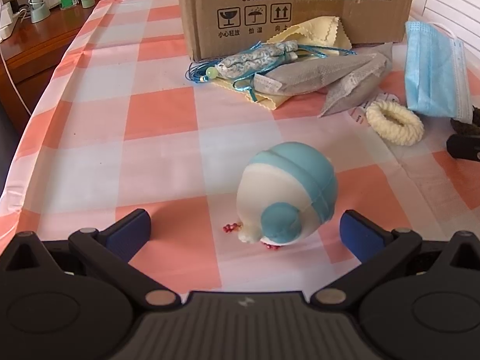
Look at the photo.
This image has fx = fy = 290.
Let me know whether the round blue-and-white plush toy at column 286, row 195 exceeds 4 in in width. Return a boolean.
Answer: False
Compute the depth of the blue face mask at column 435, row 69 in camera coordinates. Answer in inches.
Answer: Maybe 7.7 in.
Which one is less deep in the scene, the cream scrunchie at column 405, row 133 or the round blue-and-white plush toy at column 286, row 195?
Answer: The round blue-and-white plush toy.
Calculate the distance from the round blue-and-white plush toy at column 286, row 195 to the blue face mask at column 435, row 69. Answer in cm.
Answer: Somewhere around 17.9 cm.
